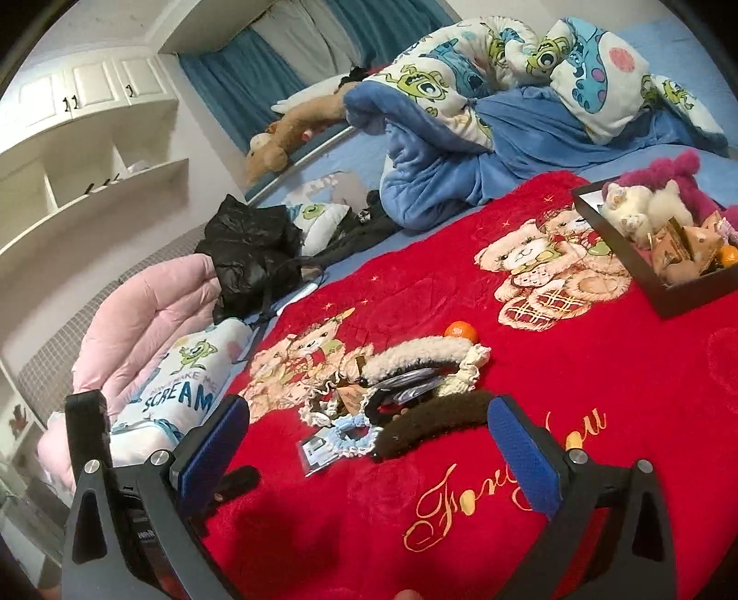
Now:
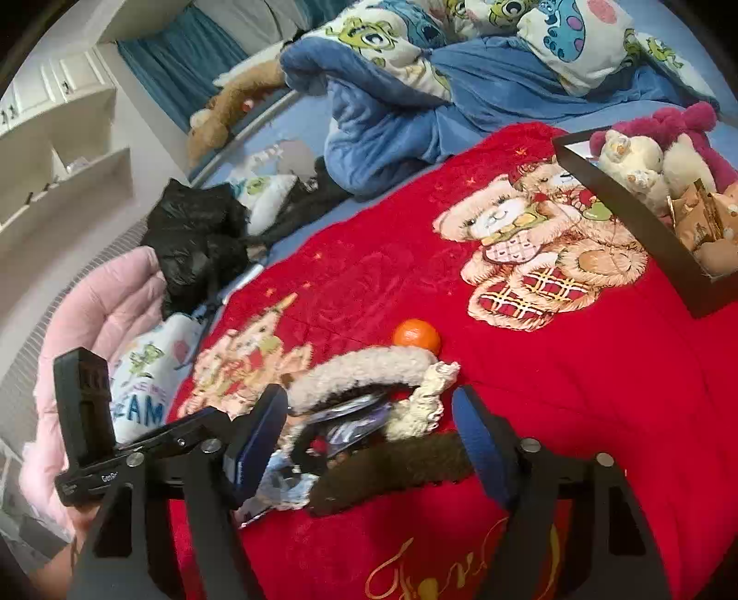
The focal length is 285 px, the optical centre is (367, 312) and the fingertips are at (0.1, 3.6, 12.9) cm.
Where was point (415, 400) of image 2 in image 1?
[461, 367]
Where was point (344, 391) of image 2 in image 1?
[408, 366]
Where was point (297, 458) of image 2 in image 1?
[369, 415]
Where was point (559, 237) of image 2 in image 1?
[568, 269]
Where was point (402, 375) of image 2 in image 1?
[452, 355]
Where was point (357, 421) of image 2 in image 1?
[418, 385]
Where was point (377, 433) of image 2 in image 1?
[431, 393]
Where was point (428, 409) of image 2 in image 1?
[469, 374]
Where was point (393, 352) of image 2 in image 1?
[445, 339]
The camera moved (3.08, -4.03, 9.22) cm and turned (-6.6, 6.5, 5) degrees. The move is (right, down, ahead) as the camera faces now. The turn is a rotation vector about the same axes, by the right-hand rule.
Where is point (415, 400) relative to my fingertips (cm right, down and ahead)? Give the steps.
In image 1: (461, 367)
Lens distortion: small
Without the rotation = (461, 367) rotated by (6.6, -6.5, -5) degrees = (428, 326)
Shift in y = 326 − 400 = -74 px
Pixels from centre = 326 − 312 = 14 px
Depth = (focal length × move down − pixels from centre × move ahead) ÷ shift = (285 × (-4.03) − 14 × 9.22) ÷ (-74) = (-1148.55 − 129.08) ÷ (-74) = -1277.63 ÷ (-74) = 17.3 cm
Right of the camera ≈ 3.1 cm
Down from the camera ≈ 5.6 cm
Offset = (right, down, depth) − fingertips = (3.1, 5.6, 17.3) − (0.1, 3.6, 12.9) = (3.0, 2.0, 4.4) cm
Between the fingers? no
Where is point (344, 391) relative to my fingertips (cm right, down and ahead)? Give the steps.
In image 1: (408, 366)
Lens distortion: small
Without the rotation = (408, 366) rotated by (6.6, -6.5, -5) degrees = (378, 330)
Shift in y = 330 − 391 = -61 px
Pixels from centre = 330 − 312 = 18 px
Depth = (focal length × move down − pixels from centre × move ahead) ÷ shift = (285 × (-4.03) − 18 × 9.22) ÷ (-61) = (-1148.55 − 165.96) ÷ (-61) = -1314.51 ÷ (-61) = 21.5 cm
Right of the camera = (x − centre x) × depth ÷ focal length = (344 − 367) × 21.5 ÷ 285 = -1.7 cm
Down from the camera = (y − centre y) × depth ÷ focal length = (391 − 312) × 21.5 ÷ 285 = 6.0 cm
Offset = (right, down, depth) − fingertips = (-1.7, 6.0, 21.5) − (0.1, 3.6, 12.9) = (-1.8, 2.4, 8.6) cm
Between the fingers? no
